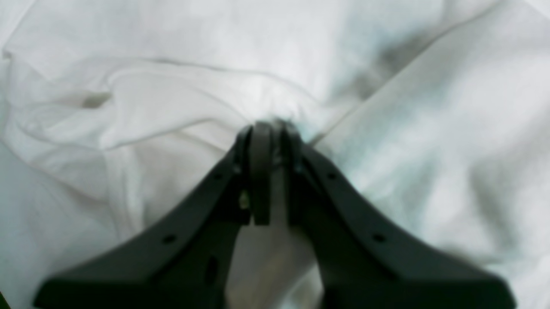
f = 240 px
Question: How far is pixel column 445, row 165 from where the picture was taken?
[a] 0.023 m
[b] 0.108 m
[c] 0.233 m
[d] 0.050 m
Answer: [b] 0.108 m

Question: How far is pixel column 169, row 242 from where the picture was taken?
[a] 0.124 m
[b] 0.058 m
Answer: [b] 0.058 m

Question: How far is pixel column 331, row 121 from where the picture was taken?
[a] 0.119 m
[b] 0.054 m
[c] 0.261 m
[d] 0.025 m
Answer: [a] 0.119 m

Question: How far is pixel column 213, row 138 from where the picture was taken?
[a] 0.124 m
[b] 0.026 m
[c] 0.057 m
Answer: [a] 0.124 m

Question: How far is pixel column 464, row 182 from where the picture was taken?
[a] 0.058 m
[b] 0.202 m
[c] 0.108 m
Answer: [c] 0.108 m

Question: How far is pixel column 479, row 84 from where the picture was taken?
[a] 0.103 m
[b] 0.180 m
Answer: [a] 0.103 m

